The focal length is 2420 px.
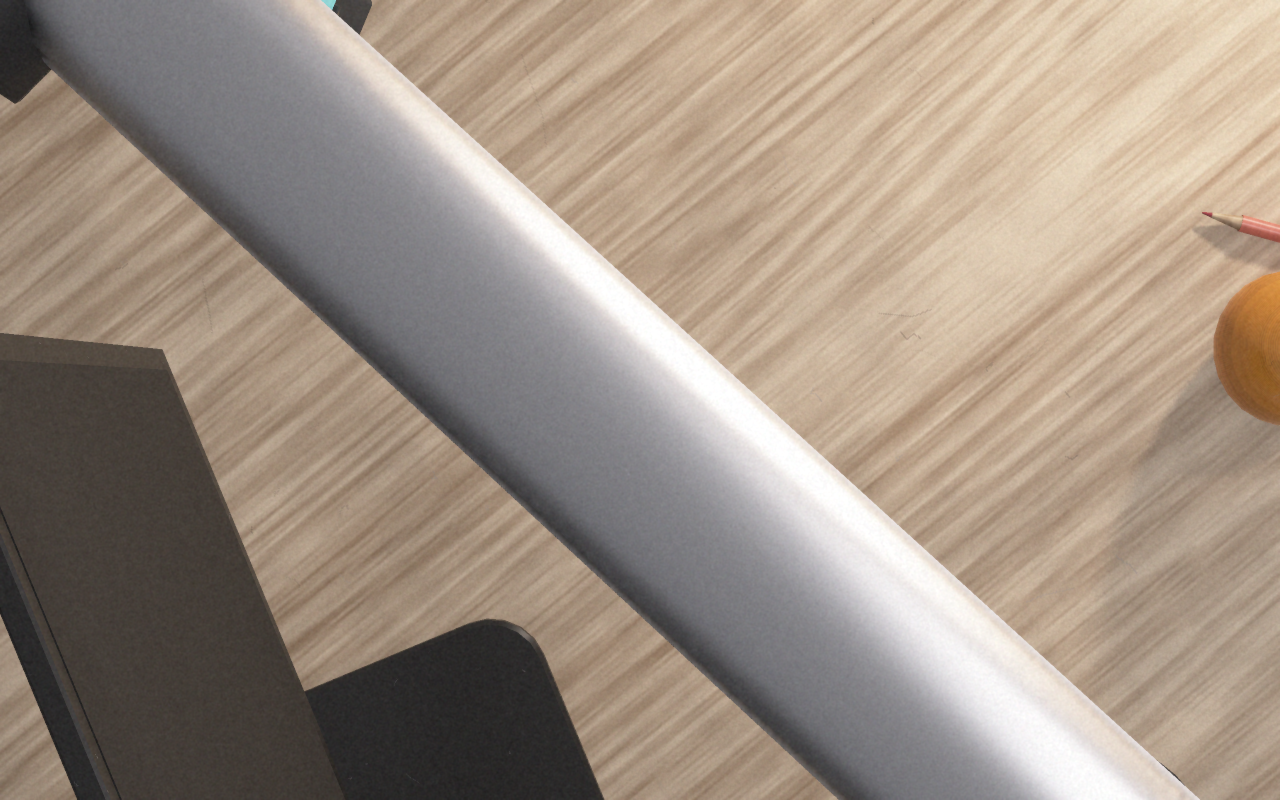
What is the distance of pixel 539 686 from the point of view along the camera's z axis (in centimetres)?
107.7

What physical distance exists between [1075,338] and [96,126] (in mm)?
449

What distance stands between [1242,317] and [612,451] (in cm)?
57.2

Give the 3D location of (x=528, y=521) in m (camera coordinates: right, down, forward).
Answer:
(-0.050, 0.054, 1.087)

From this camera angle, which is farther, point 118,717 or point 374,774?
point 374,774

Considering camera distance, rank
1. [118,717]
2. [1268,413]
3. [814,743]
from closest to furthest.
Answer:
[814,743]
[118,717]
[1268,413]

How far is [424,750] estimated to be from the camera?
1.077m

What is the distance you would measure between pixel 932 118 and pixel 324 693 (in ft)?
1.226

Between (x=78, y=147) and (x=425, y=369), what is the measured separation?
589 millimetres

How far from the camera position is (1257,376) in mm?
1033

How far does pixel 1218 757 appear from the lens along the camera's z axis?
1087 millimetres

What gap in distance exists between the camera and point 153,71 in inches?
21.58

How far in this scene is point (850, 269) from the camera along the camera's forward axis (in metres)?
1.087

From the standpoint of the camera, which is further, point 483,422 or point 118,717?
point 118,717

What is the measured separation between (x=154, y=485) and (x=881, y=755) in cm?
37.2

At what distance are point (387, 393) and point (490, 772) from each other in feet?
0.574

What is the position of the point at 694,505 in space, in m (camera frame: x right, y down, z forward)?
(0.012, 0.023, 0.530)

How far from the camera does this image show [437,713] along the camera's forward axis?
1077mm

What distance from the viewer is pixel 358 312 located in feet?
1.795

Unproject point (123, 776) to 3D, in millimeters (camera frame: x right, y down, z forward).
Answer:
(-136, 99, 639)

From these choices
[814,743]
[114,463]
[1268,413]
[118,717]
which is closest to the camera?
[814,743]

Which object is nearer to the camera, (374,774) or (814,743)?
(814,743)

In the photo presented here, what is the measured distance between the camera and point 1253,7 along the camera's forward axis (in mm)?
1087
